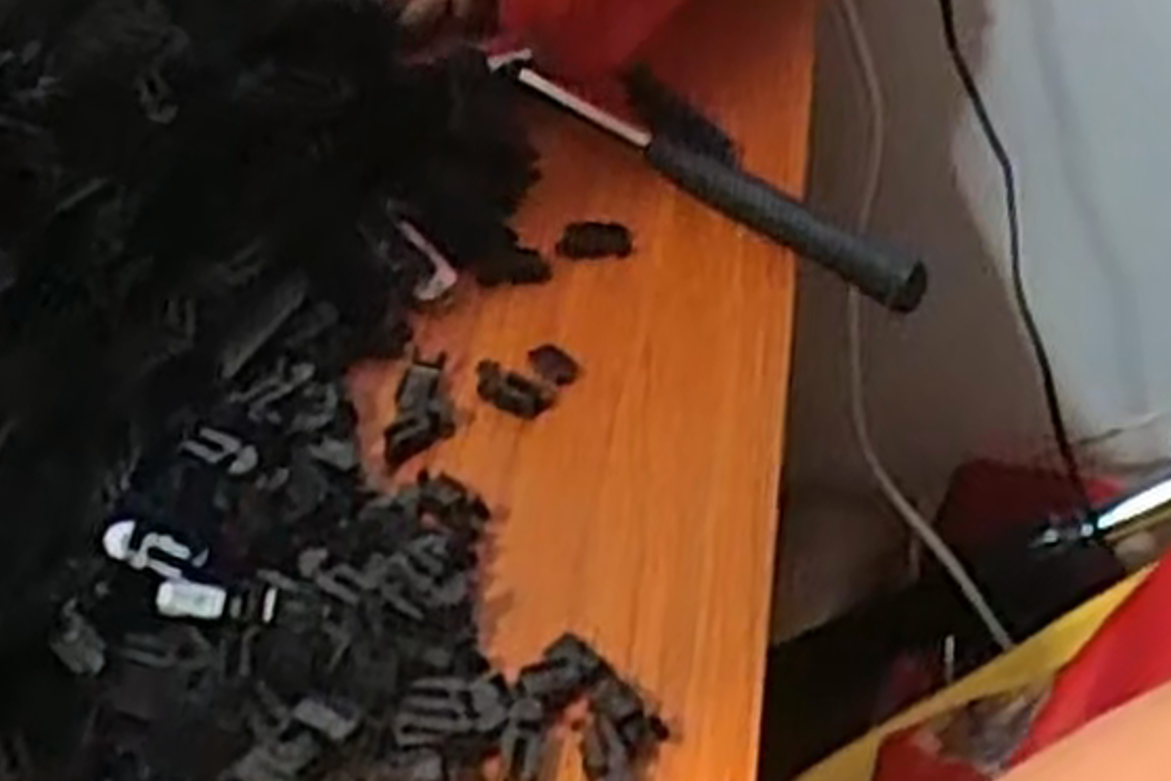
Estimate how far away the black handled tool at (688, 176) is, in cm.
66.7
